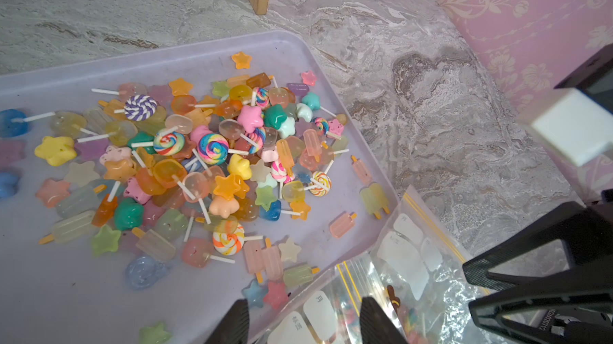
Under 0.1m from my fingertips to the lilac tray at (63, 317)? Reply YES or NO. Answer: NO.
